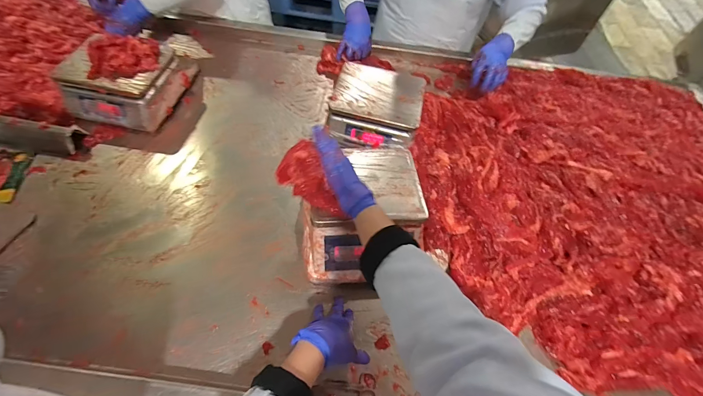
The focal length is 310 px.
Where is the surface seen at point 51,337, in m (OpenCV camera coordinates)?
(-0.481, 0.223, 0.495)

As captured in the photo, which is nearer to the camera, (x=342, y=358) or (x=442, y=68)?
(x=342, y=358)

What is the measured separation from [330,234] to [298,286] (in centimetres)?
14.0

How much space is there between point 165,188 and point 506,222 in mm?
758

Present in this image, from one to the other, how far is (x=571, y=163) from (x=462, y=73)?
44.4 centimetres

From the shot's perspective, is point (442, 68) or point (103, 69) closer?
point (103, 69)

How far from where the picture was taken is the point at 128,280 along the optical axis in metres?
0.584

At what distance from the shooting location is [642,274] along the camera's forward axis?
62.7 cm

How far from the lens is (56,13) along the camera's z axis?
0.908 metres

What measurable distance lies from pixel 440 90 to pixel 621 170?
0.501m

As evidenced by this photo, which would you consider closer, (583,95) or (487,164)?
(487,164)

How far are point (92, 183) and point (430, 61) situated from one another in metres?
0.997

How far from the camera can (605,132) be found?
0.799m

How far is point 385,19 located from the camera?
102.0cm

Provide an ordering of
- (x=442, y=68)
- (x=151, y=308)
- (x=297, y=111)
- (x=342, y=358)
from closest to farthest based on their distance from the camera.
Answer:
(x=342, y=358)
(x=151, y=308)
(x=297, y=111)
(x=442, y=68)

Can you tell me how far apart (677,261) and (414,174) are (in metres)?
0.568

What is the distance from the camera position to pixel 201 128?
0.817 meters

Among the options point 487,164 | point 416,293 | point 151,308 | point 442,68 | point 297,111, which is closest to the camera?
point 416,293

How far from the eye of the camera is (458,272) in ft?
2.088

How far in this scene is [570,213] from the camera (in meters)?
0.665

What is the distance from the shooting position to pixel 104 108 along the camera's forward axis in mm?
746

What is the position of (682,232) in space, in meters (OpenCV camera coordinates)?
(0.688, 0.073, 0.642)

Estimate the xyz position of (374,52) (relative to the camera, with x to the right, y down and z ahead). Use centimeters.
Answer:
(7.5, -48.2, 102.1)
